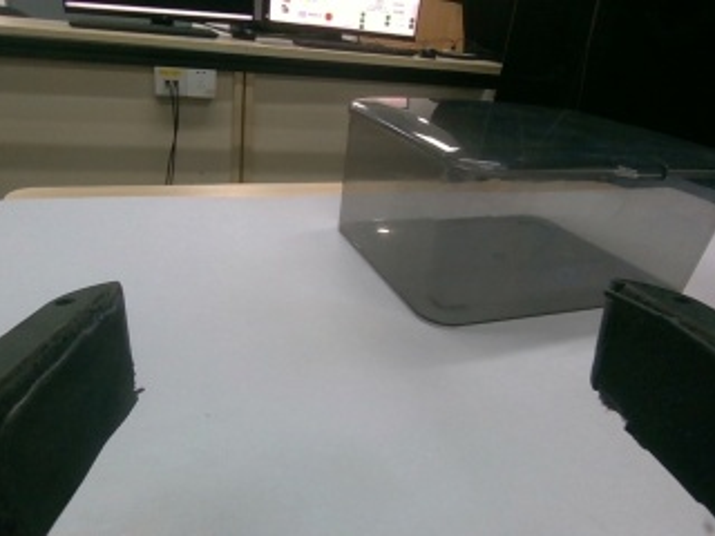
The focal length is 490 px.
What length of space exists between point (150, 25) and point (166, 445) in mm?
1654

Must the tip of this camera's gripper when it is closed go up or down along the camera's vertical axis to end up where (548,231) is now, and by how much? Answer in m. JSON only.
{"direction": "up", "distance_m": 0.029}

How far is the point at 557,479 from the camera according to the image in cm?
20.8

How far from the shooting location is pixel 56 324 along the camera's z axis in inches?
2.70

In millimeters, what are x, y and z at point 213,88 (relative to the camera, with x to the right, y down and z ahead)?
(-416, -518, 1361)

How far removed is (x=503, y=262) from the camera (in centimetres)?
28.5

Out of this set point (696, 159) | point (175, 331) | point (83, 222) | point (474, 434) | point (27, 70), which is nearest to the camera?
point (474, 434)

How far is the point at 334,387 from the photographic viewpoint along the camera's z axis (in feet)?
0.773

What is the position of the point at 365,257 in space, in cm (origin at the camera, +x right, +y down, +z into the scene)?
(0.5, -0.7, 36.1)

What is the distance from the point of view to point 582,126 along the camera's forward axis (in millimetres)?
370

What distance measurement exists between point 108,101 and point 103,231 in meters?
1.135

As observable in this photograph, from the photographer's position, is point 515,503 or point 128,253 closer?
point 515,503

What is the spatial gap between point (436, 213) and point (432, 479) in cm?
13.8

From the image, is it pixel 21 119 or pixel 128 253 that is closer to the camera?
pixel 128 253

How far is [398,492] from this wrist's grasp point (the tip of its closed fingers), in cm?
11.0

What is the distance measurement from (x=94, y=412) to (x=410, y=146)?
0.247 m

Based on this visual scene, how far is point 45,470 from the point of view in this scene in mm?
60

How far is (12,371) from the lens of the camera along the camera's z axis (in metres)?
0.057

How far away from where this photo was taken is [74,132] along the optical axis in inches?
50.16

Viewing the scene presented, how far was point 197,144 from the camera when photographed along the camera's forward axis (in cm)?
143.7

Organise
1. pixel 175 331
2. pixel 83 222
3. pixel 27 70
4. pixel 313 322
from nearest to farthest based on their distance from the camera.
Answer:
pixel 175 331 < pixel 313 322 < pixel 83 222 < pixel 27 70

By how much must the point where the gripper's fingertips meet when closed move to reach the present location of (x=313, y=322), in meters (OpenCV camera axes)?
(-0.025, 0.024, 0.168)

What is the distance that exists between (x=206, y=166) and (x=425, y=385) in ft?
4.560

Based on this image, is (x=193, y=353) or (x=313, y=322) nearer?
(x=193, y=353)

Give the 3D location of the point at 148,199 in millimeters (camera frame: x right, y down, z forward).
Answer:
(-183, -60, 409)

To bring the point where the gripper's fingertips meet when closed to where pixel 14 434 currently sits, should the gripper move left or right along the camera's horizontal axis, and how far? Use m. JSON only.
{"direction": "left", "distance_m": 0.040}

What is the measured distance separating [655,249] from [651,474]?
0.167m
